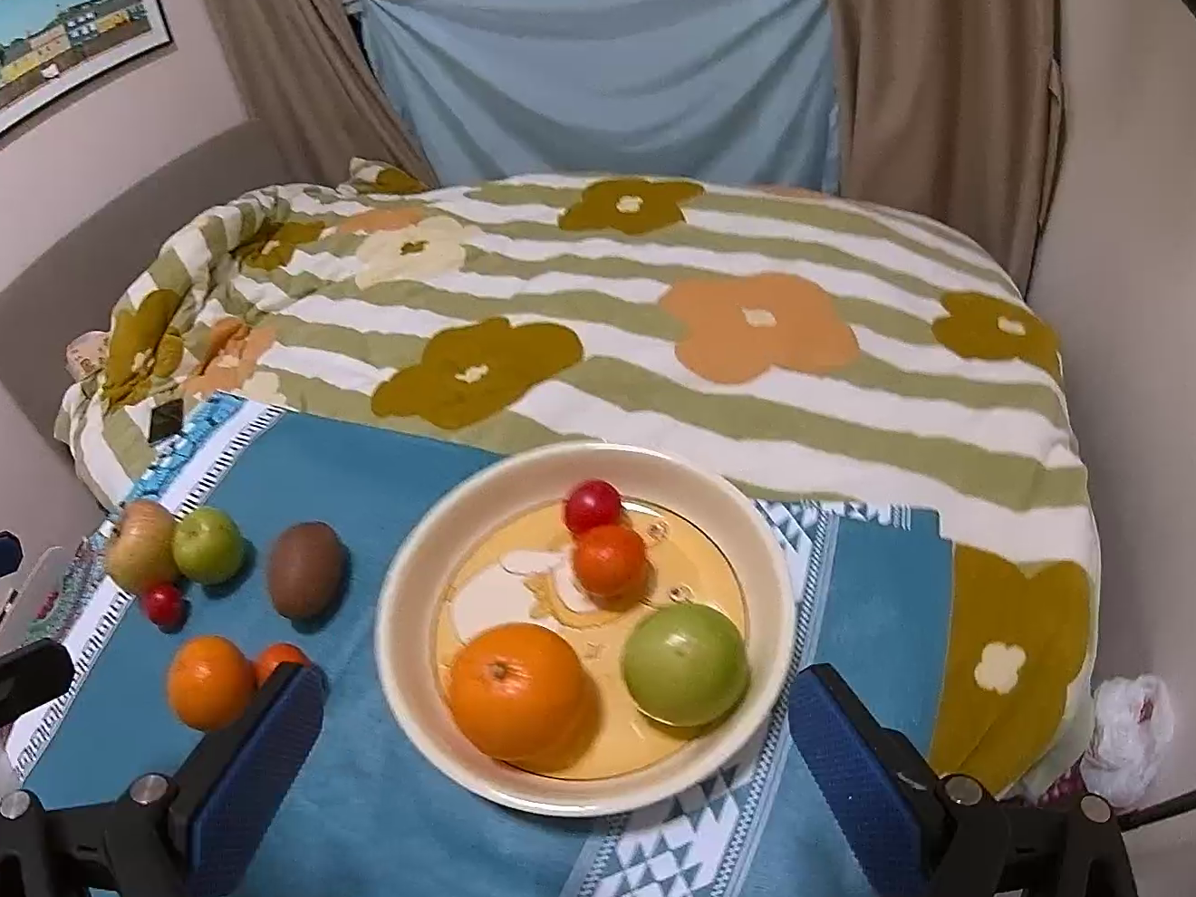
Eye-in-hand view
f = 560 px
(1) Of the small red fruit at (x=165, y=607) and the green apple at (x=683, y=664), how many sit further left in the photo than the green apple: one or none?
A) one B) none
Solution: A
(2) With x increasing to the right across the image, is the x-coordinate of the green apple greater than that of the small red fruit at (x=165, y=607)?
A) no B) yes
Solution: B
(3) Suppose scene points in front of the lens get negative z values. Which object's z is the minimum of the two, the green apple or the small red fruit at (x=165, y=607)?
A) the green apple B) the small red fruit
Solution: B
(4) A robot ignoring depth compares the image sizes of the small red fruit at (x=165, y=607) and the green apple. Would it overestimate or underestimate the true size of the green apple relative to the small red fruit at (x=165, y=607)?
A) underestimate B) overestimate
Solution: B
